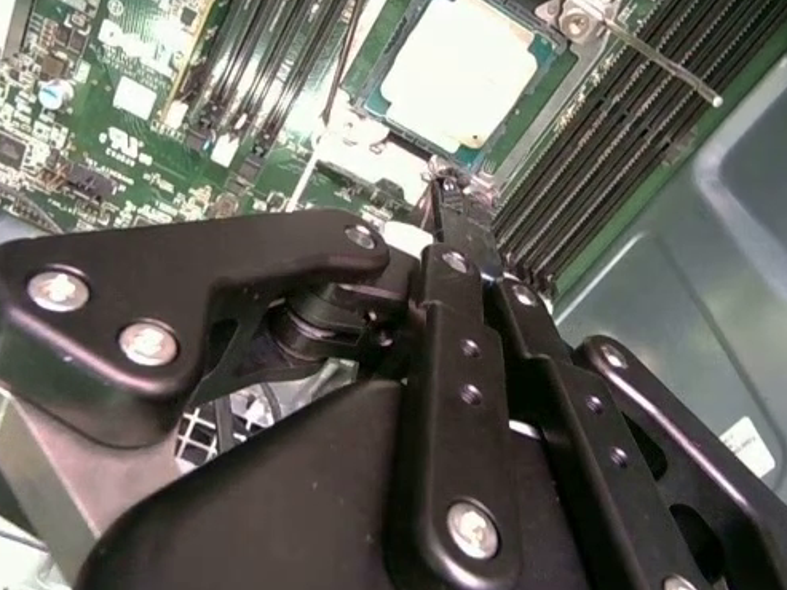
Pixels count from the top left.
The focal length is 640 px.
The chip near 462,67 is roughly 4.2 centimeters across.
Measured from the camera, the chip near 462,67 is 21.0 centimeters away.
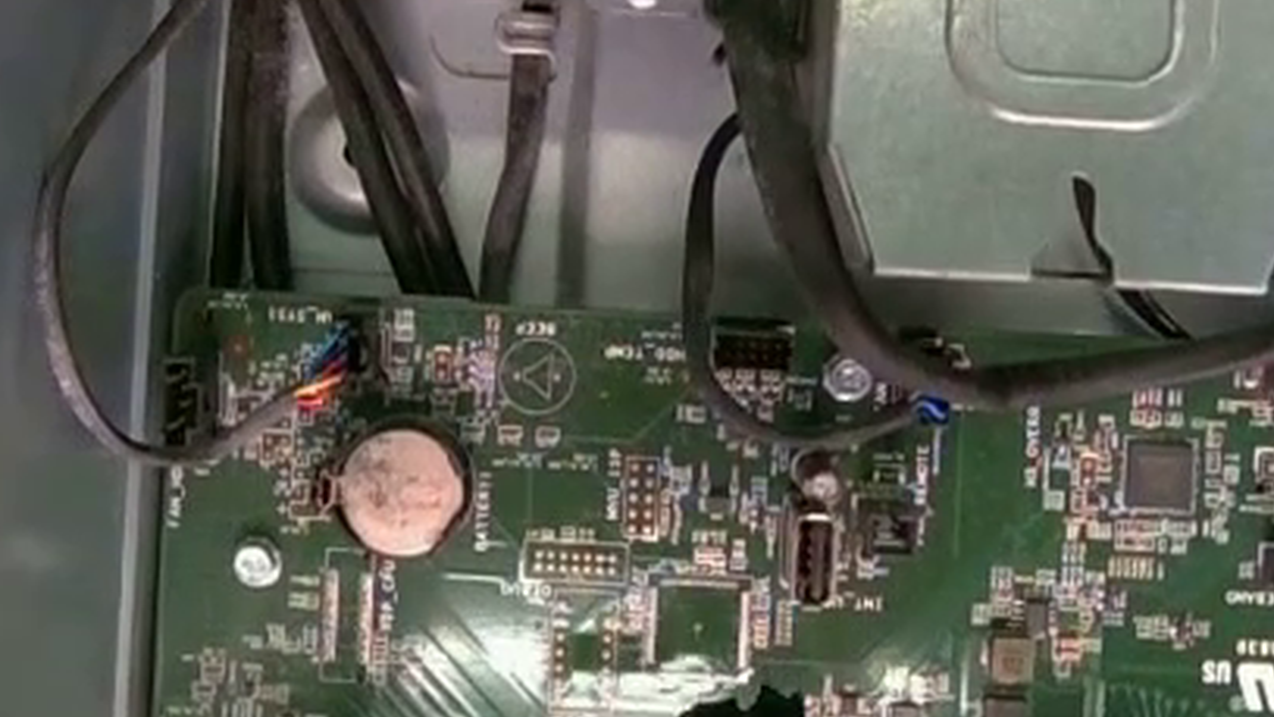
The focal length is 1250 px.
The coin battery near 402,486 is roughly 2.1 centimeters across.
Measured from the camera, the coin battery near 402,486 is 19.5 centimeters away.
